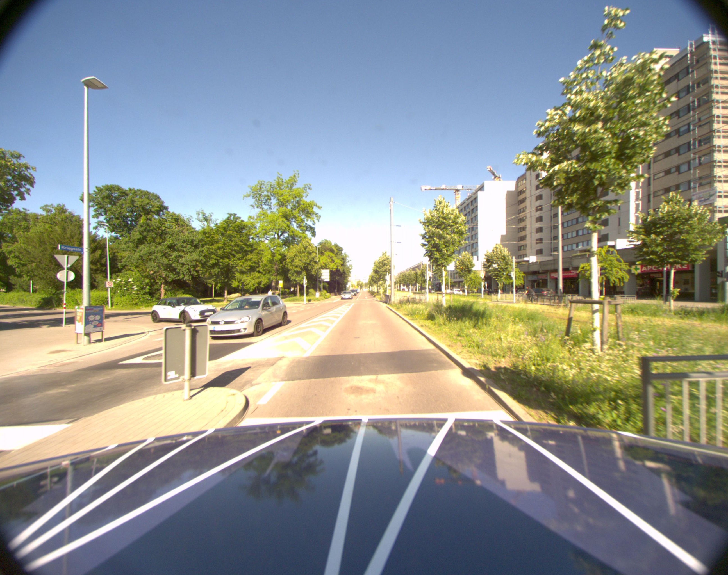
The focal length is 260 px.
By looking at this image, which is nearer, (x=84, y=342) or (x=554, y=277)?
(x=84, y=342)

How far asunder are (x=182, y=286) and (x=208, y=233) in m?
8.43

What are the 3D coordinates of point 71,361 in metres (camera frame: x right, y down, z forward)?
(-8.04, 1.95, 6.99)

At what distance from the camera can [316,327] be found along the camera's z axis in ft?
37.3

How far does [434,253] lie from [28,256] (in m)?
46.1

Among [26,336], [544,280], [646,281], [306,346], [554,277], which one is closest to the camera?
[306,346]

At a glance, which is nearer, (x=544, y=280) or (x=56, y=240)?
(x=56, y=240)

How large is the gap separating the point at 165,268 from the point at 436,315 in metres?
29.2

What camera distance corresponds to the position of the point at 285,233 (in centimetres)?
4648

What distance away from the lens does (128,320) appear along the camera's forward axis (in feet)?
55.1

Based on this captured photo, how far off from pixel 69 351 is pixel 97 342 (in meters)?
1.50

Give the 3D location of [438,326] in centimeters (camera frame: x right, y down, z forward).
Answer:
(275, 135, 966)

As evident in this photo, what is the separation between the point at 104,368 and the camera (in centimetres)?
624

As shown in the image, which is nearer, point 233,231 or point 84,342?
point 84,342

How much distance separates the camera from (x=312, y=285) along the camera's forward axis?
4613 cm

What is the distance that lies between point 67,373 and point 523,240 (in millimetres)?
89525

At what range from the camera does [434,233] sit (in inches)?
504

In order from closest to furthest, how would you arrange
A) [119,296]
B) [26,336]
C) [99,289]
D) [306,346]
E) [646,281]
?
[306,346], [26,336], [119,296], [99,289], [646,281]

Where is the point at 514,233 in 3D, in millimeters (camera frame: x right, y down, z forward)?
(45466, -17423, 78014)

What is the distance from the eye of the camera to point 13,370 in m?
6.20

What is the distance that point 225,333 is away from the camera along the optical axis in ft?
27.2

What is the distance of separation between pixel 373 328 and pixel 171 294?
1140 inches

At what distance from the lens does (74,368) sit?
637 cm
